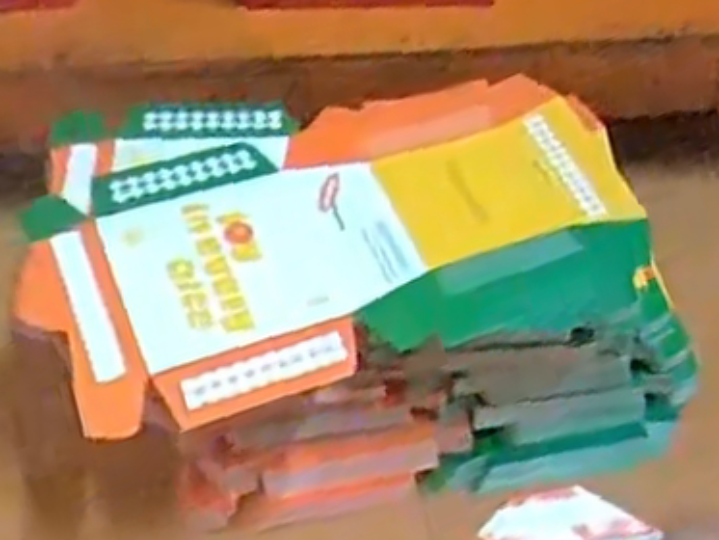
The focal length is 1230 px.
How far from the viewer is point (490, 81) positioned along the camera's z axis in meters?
0.788

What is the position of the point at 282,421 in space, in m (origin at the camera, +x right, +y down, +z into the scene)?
(-0.047, 0.093, 0.766)

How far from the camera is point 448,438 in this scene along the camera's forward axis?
776mm

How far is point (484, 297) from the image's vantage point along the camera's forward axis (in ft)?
2.225

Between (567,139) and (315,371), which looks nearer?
(315,371)

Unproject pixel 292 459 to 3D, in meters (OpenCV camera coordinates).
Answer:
(-0.041, 0.117, 0.766)

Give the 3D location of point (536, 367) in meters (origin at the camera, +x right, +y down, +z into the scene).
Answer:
(0.103, 0.057, 0.707)

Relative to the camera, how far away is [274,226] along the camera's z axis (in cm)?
69.9

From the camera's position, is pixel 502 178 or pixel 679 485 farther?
pixel 679 485

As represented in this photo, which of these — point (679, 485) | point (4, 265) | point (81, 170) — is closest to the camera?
point (81, 170)

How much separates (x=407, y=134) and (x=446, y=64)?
0.072 meters

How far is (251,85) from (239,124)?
0.064 metres

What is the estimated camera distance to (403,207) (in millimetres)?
714

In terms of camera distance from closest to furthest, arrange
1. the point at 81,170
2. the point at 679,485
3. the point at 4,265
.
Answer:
the point at 81,170 < the point at 4,265 < the point at 679,485

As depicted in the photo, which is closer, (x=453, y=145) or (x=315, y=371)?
(x=315, y=371)

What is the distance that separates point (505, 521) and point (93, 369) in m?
0.240

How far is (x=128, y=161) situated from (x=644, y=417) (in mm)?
364

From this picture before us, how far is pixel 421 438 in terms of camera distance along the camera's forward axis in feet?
2.527

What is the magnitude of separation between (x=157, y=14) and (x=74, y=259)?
0.336 metres

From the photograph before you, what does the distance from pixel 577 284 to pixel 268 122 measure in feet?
0.696

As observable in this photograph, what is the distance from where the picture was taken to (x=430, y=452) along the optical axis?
0.774 m

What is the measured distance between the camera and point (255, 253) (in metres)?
0.687

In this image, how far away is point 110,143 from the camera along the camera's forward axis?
0.753 m
